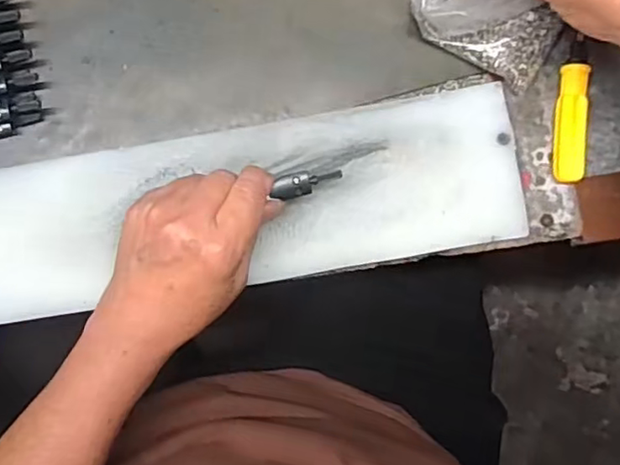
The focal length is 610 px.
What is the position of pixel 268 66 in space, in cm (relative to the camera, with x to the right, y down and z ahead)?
(-2.7, -10.5, 37.8)

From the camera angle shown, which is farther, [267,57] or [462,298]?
[462,298]

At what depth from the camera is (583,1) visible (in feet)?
1.080

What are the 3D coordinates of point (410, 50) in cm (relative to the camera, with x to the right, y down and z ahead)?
(5.9, -11.2, 38.5)

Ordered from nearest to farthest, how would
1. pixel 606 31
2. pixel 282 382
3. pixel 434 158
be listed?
1. pixel 606 31
2. pixel 434 158
3. pixel 282 382

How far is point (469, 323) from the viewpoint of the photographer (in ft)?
1.544

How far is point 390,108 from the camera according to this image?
0.373m

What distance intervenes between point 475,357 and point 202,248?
26.2 cm

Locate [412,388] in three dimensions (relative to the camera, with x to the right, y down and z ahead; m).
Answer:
(0.070, 0.111, 0.460)

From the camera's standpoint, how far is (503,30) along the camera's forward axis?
38.0 centimetres

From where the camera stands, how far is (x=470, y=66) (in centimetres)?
38.7

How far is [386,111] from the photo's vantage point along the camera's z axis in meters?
0.373

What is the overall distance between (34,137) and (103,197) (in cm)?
5.9

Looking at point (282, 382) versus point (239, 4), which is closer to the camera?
point (239, 4)

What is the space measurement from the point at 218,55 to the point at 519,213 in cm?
20.4

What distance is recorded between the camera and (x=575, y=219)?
0.392 m

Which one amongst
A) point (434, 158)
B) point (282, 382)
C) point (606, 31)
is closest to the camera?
point (606, 31)

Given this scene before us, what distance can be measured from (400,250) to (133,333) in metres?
0.165

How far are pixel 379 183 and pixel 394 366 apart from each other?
0.508 ft

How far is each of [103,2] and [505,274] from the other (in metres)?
0.860

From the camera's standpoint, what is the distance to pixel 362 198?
1.218 feet

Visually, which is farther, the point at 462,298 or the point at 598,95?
the point at 462,298

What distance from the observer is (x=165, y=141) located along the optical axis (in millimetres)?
362
